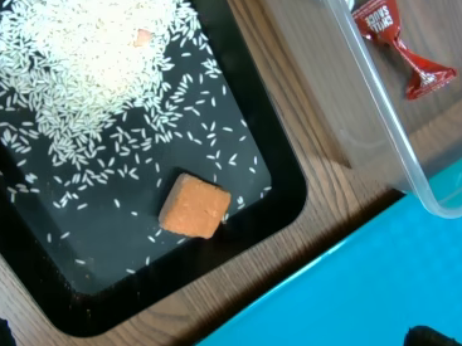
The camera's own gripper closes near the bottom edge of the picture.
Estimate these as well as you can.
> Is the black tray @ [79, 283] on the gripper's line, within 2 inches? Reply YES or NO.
NO
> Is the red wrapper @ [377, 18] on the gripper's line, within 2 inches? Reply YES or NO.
NO
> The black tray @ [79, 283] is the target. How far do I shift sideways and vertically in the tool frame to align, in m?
0.091 meters left / 0.111 meters down
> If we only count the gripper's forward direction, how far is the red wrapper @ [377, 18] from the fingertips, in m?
0.231 meters
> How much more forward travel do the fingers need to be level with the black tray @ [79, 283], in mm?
162 millimeters
